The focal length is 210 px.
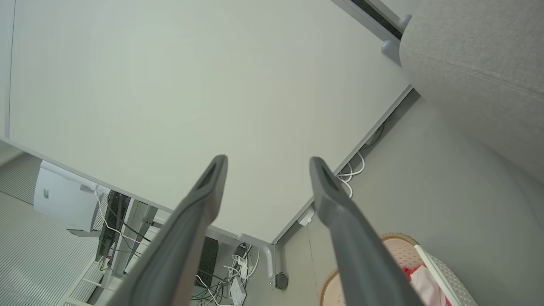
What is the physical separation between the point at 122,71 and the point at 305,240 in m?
0.962

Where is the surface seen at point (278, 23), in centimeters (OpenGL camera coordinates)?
(2.4, 37.1, -59.4)

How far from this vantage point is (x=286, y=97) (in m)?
0.698

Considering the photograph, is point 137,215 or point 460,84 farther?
point 137,215

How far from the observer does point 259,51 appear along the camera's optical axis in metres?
0.629

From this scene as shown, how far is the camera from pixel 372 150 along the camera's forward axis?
32.30 inches

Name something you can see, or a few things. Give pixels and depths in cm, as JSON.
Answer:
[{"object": "seat", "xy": [480, 63], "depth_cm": 21.6}, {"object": "basket", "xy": [395, 237], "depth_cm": 41.6}]

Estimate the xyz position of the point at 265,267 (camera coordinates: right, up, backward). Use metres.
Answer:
(-0.022, -0.649, -1.161)

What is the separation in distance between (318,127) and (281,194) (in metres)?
0.333

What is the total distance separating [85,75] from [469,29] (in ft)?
3.087

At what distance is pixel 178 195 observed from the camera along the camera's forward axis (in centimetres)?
89.0

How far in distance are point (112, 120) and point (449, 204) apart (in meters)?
1.056

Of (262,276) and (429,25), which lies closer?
(429,25)

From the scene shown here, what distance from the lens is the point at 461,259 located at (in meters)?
0.422

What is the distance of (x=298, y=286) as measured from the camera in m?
0.847

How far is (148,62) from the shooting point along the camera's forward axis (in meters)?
0.636

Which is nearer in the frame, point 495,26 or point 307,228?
point 495,26

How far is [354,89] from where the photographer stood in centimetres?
69.0
